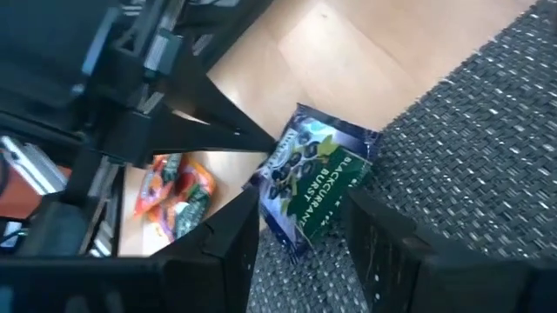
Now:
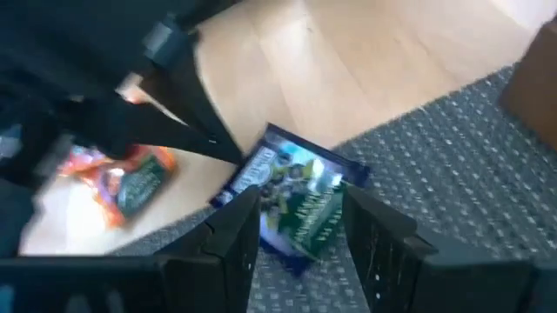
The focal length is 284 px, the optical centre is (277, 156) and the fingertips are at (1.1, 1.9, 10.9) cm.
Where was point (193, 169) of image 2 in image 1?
[231, 189]
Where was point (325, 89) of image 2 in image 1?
[349, 70]
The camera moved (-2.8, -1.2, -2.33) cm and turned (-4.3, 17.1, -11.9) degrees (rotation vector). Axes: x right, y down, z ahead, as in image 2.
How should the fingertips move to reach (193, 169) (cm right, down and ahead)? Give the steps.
Same point in image 1: (231, 189)
Lens distortion: small
Corrected for the turn = (231, 189) rotated by (4.3, -17.1, 11.9) degrees = (133, 149)
Disparity in x = 133 - 193 = -60 px
Pixels from centre = 133 - 277 = -144 px
Depth = (focal length * move right - pixels from centre * move ahead) / disparity = (284 * (-2.8) - (-144) * (-2.33)) / (-60) = (-795.2 - 335.52) / (-60) = -1130.72 / (-60) = 18.8 cm
Right of the camera = (x - centre x) * depth / focal length = (193 - 277) * 18.8 / 284 = -5.6 cm
Down from the camera = (y - centre y) * depth / focal length = (169 - 156) * 18.8 / 284 = 0.9 cm
Offset = (right, down, depth) - fingertips = (-5.6, 0.9, 18.8) - (1.1, 1.9, 10.9) = (-6.7, -1.0, 7.9) cm
Would the fingertips close on that exact spot? no
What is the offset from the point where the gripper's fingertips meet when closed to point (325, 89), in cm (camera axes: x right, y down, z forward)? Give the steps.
Same point in image 1: (349, 70)
Lens distortion: small
Corrected for the turn = (349, 70) rotated by (4.3, -17.1, 11.9) degrees = (282, 58)
Disparity in x = 282 - 325 = -43 px
Pixels from centre = 282 - 277 = 5 px
Depth = (focal length * move right - pixels from centre * move ahead) / disparity = (284 * (-2.8) - 5 * (-2.33)) / (-43) = (-795.2 - (-11.65)) / (-43) = -783.55 / (-43) = 18.2 cm
Right of the camera = (x - centre x) * depth / focal length = (325 - 277) * 18.2 / 284 = 3.1 cm
Down from the camera = (y - centre y) * depth / focal length = (89 - 156) * 18.2 / 284 = -4.3 cm
Offset = (right, down, depth) - fingertips = (3.1, -4.3, 18.2) - (1.1, 1.9, 10.9) = (2.0, -6.2, 7.3) cm
Would the fingertips close on that exact spot? no
